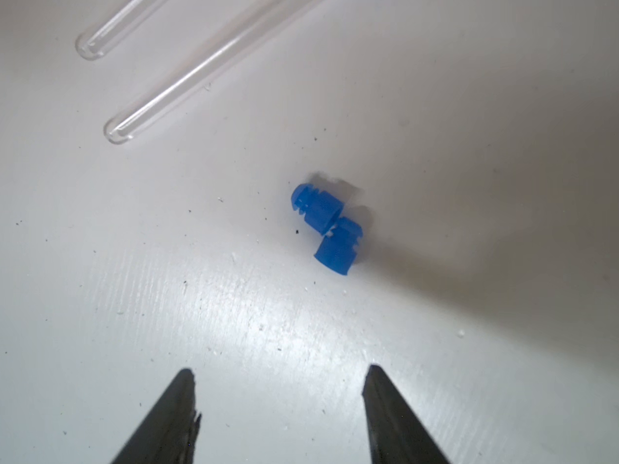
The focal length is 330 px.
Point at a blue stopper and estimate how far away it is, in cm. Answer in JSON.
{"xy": [335, 254], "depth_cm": 14.5}
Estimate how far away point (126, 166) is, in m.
0.19
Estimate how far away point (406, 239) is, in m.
0.15
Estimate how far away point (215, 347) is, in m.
0.18
